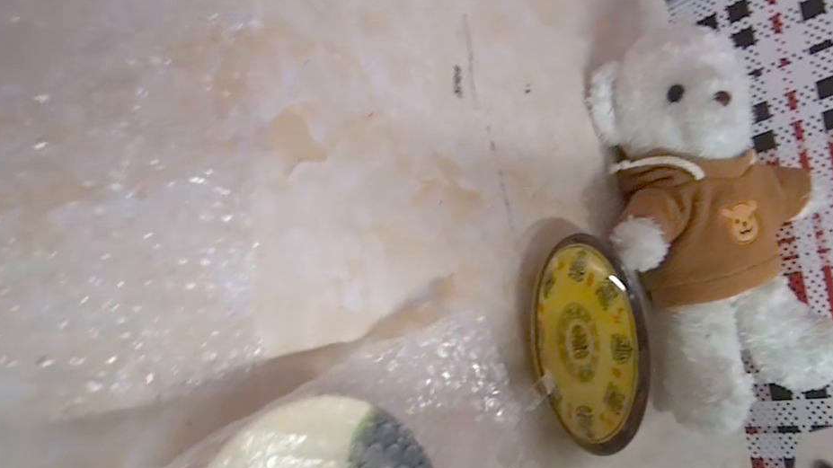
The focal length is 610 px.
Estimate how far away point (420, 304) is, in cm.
35.0
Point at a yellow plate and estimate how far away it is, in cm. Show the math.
Pixel: (587, 313)
Edge pixels: (585, 234), (593, 451)
Size in pixels = √((593 − 585)² + (451 − 234)²) = 217 px
Actual size ≈ 14.9 cm
Depth = focal length × actual size ÷ size in pixels = 610 × 14.9 ÷ 217 = 41.9 cm
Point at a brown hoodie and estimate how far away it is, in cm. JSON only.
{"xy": [719, 207], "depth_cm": 48.2}
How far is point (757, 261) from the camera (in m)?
0.497
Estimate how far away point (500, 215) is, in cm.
41.7
